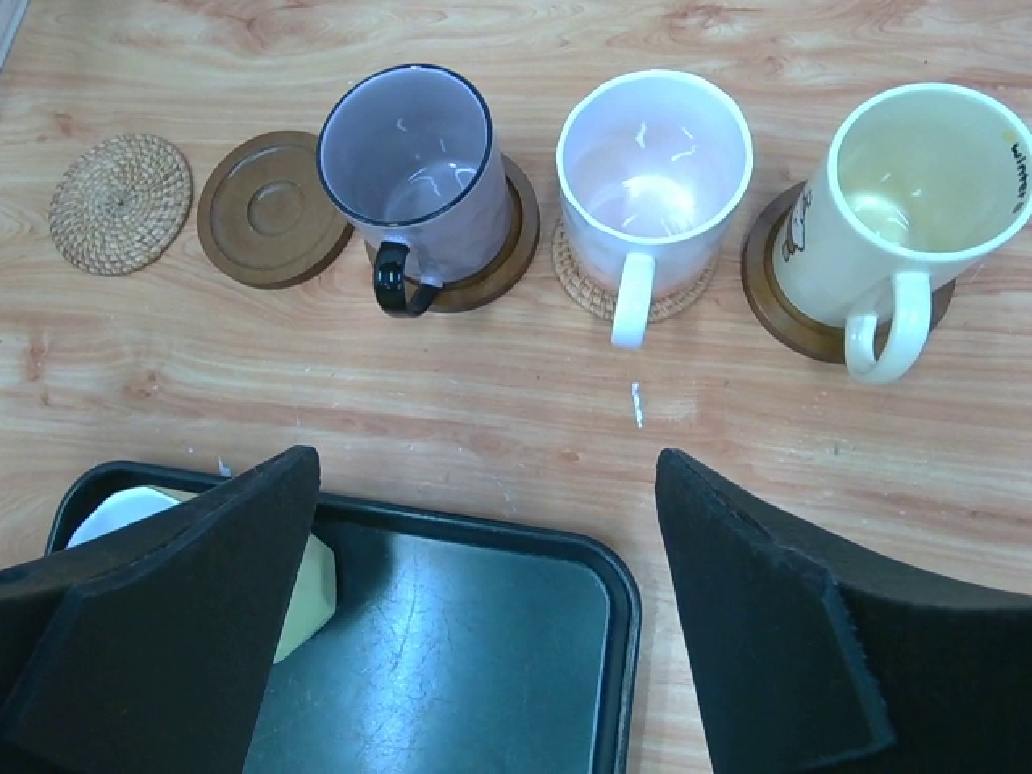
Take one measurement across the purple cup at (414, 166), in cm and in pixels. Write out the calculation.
Real span ~ 11.6 cm
Edges: (370, 76), (468, 277)
Apparent span = sqrt((468 - 370)**2 + (277 - 76)**2) = 224 px
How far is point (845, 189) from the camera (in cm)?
32.3
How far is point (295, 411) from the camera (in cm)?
38.6
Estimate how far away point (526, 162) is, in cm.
39.9
